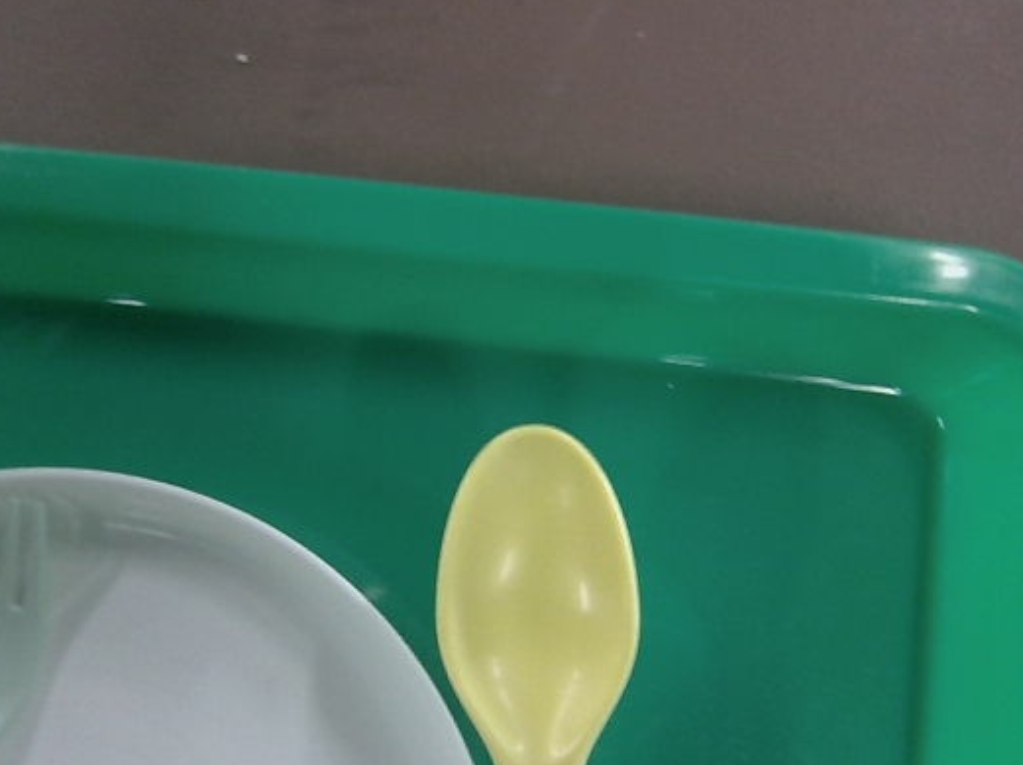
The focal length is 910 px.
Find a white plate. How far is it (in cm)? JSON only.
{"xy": [238, 728], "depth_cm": 19.2}
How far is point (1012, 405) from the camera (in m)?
0.186
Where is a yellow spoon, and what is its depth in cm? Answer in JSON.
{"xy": [537, 569], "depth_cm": 15.7}
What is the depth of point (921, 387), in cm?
20.3
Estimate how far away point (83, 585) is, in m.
0.192
